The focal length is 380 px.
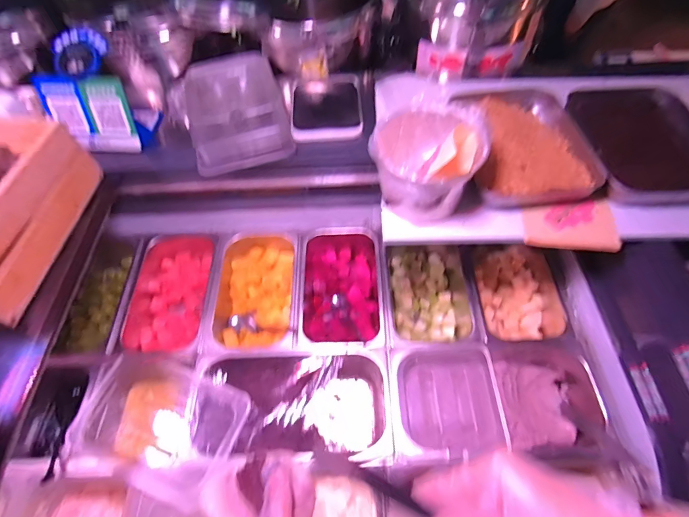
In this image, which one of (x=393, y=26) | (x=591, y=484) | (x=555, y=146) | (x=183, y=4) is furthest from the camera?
(x=393, y=26)

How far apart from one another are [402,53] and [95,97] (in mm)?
663

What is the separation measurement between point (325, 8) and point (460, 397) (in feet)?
3.05

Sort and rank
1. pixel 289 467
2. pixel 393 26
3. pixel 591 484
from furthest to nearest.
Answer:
1. pixel 393 26
2. pixel 591 484
3. pixel 289 467

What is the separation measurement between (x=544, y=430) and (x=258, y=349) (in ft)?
1.64

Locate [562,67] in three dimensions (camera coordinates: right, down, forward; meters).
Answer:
(0.834, -0.730, 1.465)

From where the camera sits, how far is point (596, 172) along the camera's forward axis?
0.59 m

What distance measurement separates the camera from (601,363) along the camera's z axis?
61.5 cm

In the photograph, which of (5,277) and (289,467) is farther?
(5,277)

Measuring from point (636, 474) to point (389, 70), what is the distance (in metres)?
0.94

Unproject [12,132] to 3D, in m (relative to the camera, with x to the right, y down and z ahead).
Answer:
(-0.554, -0.210, 0.638)

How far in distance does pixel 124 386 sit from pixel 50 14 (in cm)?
87.4

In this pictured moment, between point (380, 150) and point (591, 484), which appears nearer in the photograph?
point (380, 150)

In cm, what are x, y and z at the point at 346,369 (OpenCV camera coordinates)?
(0.4, 21.0, 72.5)

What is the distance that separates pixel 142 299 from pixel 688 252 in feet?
3.50

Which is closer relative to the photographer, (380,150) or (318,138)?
(380,150)

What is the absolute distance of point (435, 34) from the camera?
853 mm

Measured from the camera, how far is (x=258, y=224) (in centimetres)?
83.8

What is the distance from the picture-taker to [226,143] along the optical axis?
0.69 m

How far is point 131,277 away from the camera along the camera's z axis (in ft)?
2.54

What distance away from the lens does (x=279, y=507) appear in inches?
15.27

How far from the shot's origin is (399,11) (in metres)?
0.87

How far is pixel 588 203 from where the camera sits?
0.59 m
